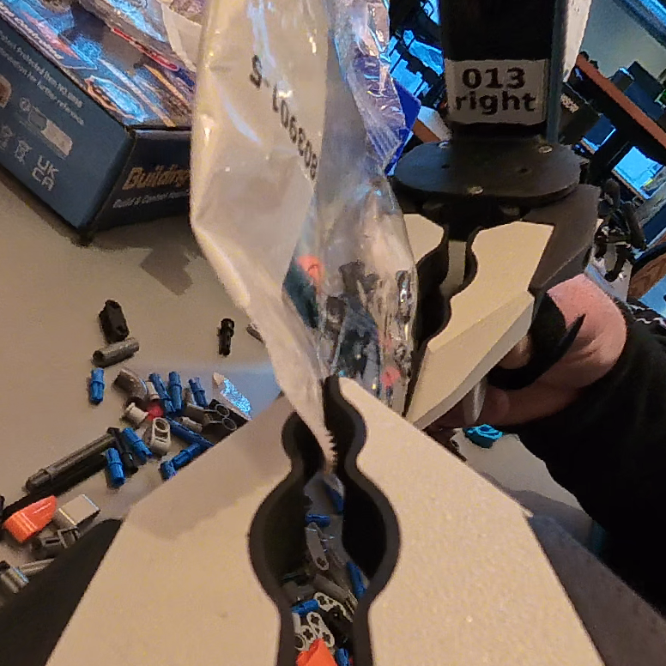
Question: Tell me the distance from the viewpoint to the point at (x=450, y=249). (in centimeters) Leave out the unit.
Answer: 28.2

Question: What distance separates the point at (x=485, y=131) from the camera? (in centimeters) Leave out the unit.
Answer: 31.2

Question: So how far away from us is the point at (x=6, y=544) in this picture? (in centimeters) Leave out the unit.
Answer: 20.2

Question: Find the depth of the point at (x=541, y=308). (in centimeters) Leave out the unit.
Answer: 25.5

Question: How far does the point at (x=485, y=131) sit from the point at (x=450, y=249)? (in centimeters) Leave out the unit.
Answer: 6.1

